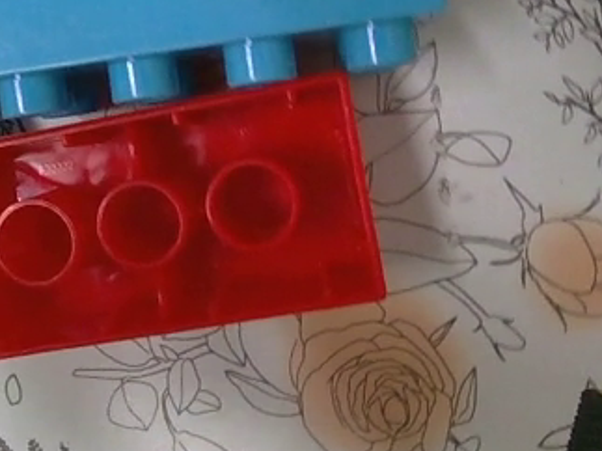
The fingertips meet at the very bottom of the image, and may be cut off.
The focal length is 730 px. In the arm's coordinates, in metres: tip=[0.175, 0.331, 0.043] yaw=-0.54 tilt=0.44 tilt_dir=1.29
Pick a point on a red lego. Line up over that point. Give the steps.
Red lego: at (215, 209)
Going straight down, the gripper lands at: (235, 361)
Error right in the picture ≈ -0.001 m
Error up in the picture ≈ 0.029 m
Picture right, in the arm's axes = (cos(yaw), sin(yaw)) = (cos(-0.54), sin(-0.54)) = (0.858, -0.514)
Picture up, in the arm's axes = (-sin(yaw), cos(yaw)) = (0.514, 0.858)
Move = error right × picture right + error up × picture up = -0.001 × (0.858, -0.514) + 0.029 × (0.514, 0.858) = (0.014, 0.025) m
Goal = tip + move = (0.175, 0.331) + (0.014, 0.025) = (0.189, 0.356) m
Length of the move = √(0.014² + 0.025²) = 0.029 m
Lined up already (within 0.02 m)? 0.029 ≥ 0.02, so no
